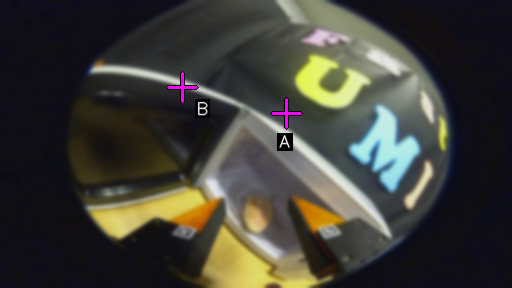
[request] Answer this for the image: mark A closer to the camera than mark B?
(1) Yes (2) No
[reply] (2) No
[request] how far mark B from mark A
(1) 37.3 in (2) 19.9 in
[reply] (2) 19.9 in
